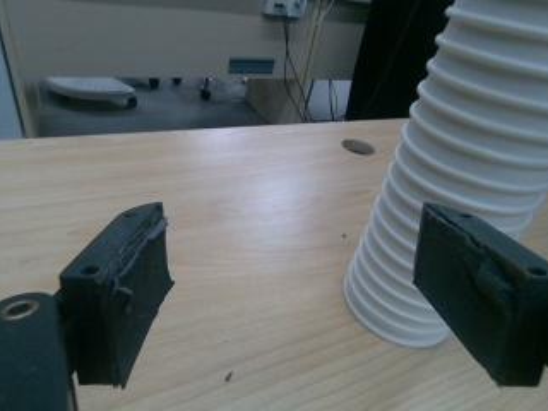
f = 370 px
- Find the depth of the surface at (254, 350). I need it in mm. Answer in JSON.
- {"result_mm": 252}
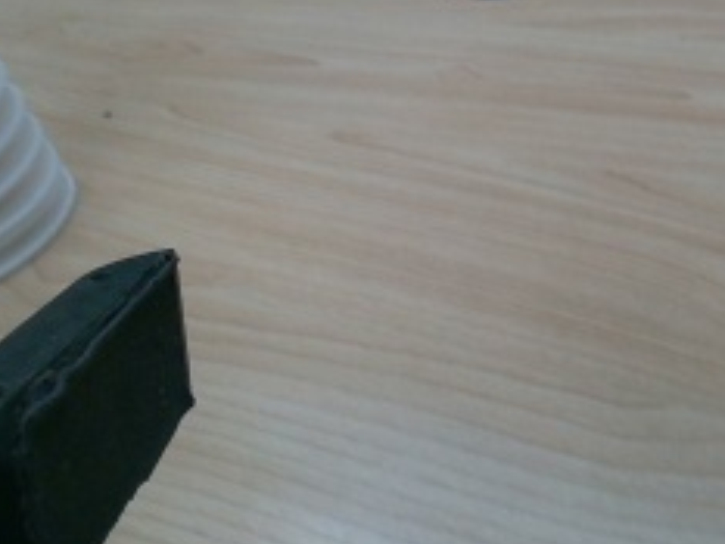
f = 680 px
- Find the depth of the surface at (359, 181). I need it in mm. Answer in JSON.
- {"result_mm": 270}
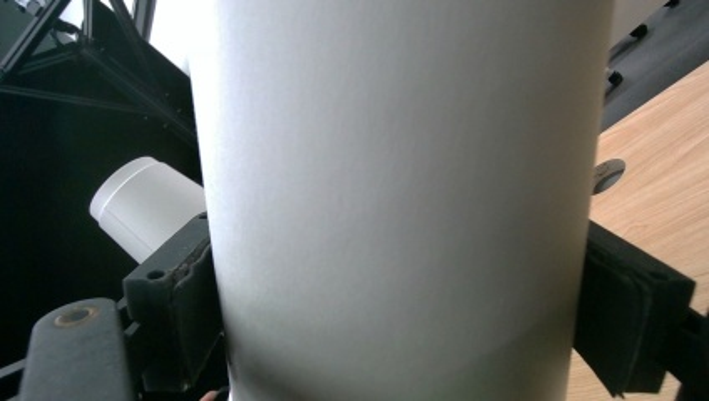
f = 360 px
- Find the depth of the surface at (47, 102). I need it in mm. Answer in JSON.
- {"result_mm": 1624}
